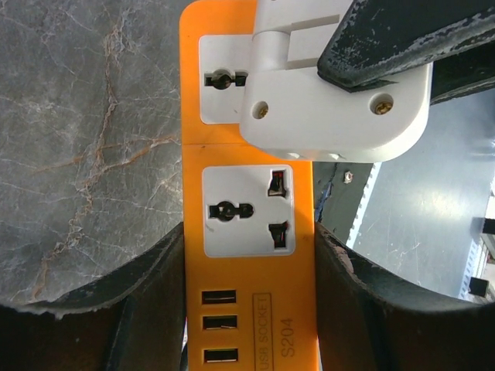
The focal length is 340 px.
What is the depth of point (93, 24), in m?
0.155
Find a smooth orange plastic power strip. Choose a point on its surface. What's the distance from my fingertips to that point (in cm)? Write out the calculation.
Where the fingertips would meet: pixel (250, 228), depth ≈ 14.9 cm
Smooth orange plastic power strip: pixel (273, 339), depth ≈ 11.9 cm
Ahead = object depth − fingertip depth = 11.9 − 14.9 = -3.0 cm
Right of the fingertips ≈ 0.8 cm
Down from the fingertips ≈ 3.6 cm
Distance = √(ahead² + right² + down²) = √((-3.0)² + 0.8² + 3.6²) = 4.8 cm
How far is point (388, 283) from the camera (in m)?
0.081
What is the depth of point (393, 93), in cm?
8.5
